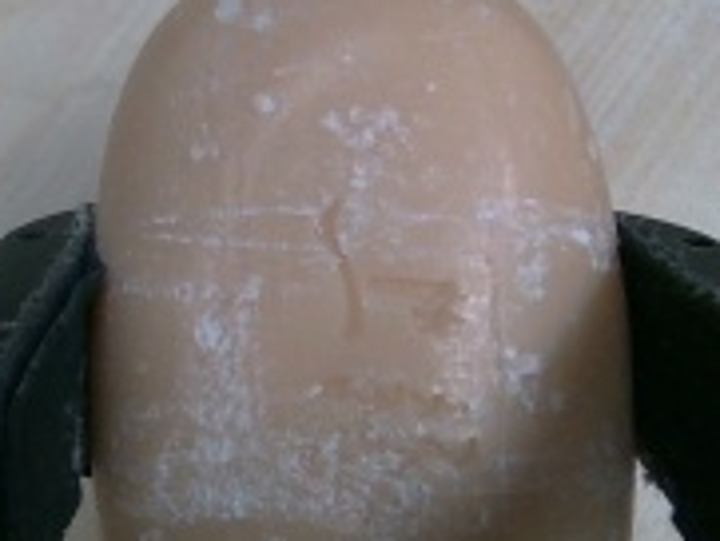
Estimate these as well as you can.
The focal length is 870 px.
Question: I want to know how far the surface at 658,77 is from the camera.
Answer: Around 182 millimetres.

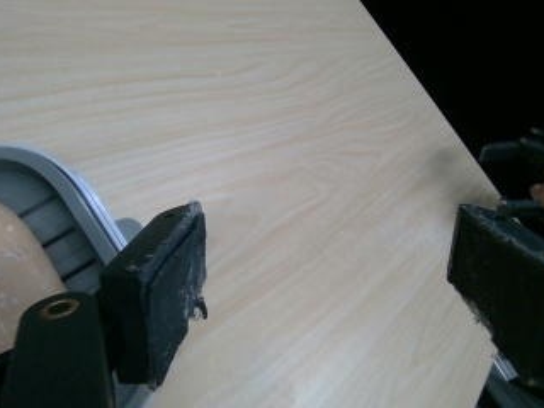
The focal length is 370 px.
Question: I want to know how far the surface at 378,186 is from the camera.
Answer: Around 383 millimetres.

